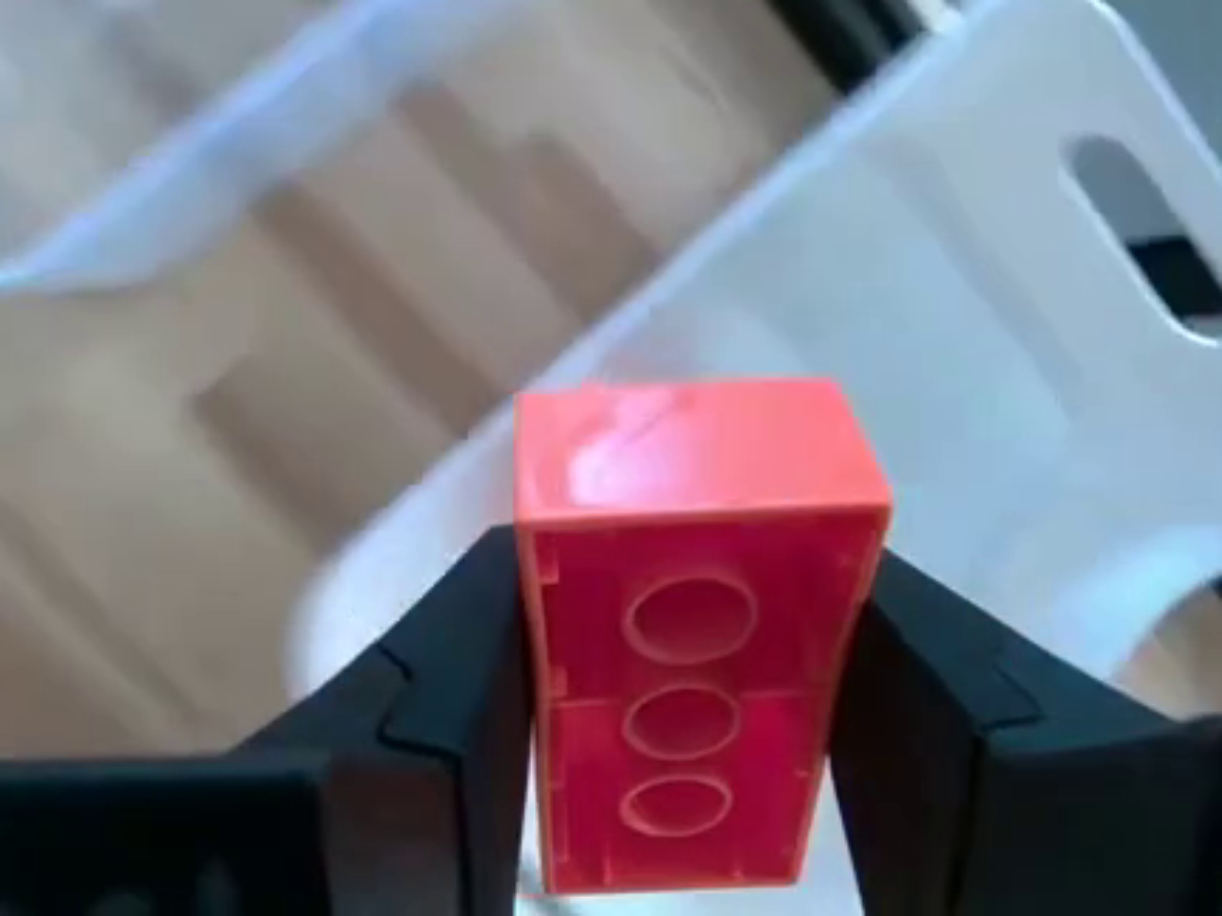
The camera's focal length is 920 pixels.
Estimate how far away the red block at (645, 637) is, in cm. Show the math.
Physical size ≈ 2.9 cm
Edges: (535, 641), (850, 630)
Size in the image = √((850 - 535)² + (641 - 630)²) = 315 px
Distance from the camera = focal length × physical size / size in the image = 920 × 2.9 / 315 = 8.5 cm
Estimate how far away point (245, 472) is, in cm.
22.2
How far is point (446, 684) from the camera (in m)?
0.07
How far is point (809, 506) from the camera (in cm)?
7.8
